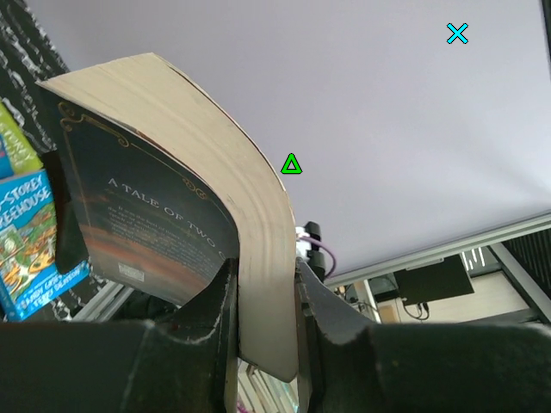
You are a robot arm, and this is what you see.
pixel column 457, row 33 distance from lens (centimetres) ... 68.4
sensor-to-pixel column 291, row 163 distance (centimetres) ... 83.5
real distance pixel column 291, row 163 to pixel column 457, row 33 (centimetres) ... 44.5
